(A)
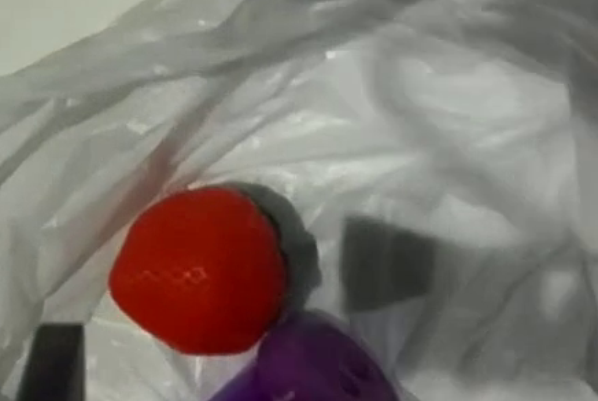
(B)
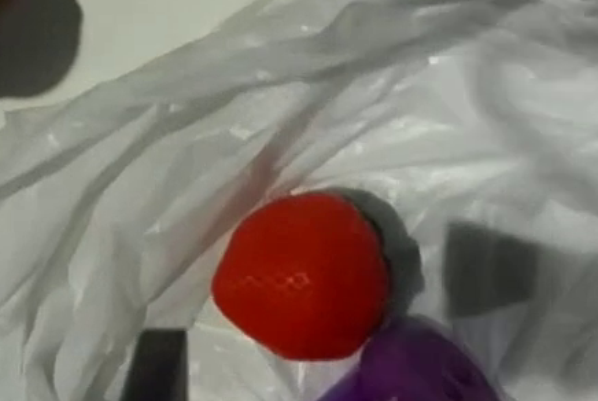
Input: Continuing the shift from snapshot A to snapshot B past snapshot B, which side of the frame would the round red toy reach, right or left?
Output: Right.
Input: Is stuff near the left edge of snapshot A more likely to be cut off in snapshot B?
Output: No.
